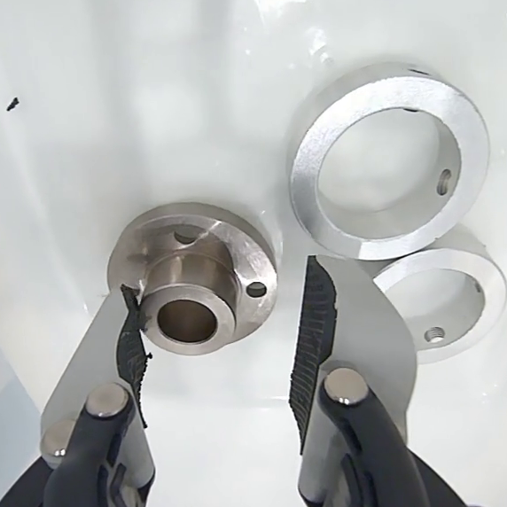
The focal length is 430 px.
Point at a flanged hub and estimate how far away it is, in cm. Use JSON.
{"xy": [191, 290], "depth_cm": 11.7}
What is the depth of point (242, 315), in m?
0.133
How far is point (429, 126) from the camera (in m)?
0.113
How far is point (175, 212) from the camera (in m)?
0.123
